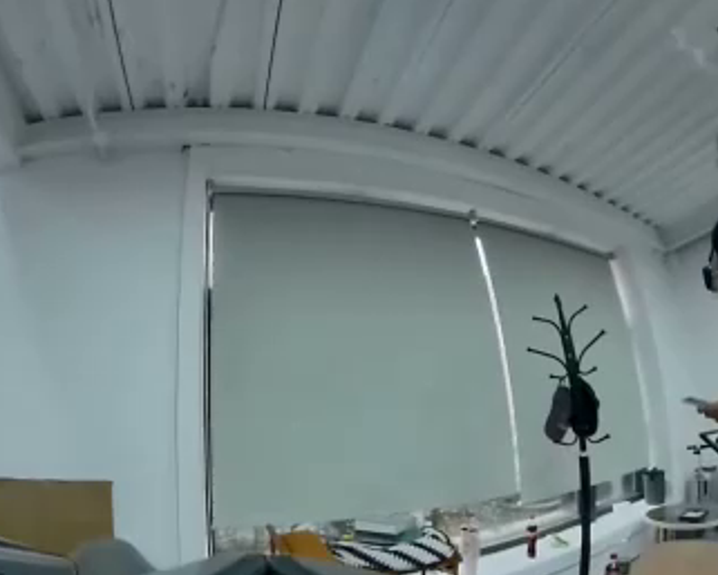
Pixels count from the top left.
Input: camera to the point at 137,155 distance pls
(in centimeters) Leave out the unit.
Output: 158.4
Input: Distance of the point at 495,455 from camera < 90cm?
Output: No
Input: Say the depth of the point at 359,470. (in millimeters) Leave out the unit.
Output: 1420
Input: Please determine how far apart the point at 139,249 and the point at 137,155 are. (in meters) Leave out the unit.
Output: 0.618
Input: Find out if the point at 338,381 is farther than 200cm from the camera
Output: No
